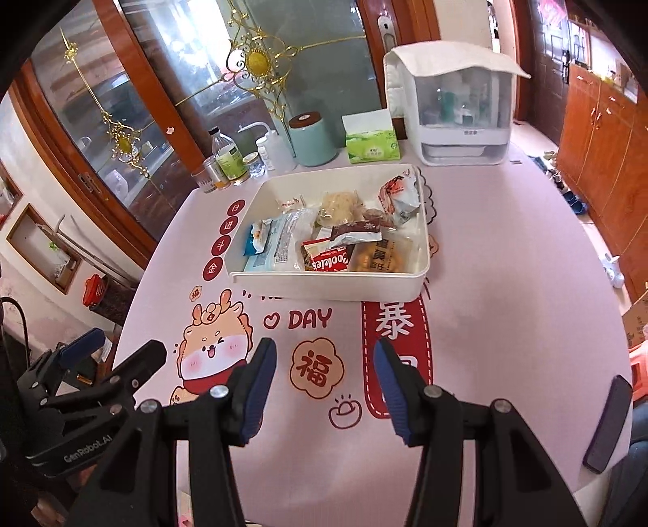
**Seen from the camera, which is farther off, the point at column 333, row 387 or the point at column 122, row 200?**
It's the point at column 122, row 200.

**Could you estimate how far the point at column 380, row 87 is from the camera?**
Approximately 0.509 metres.

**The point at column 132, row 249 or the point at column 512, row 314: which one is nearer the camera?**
The point at column 512, row 314, by the look of it.

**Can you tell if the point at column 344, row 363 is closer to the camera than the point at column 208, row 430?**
No

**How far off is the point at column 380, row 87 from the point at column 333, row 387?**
Roughly 0.707 metres in a straight line.

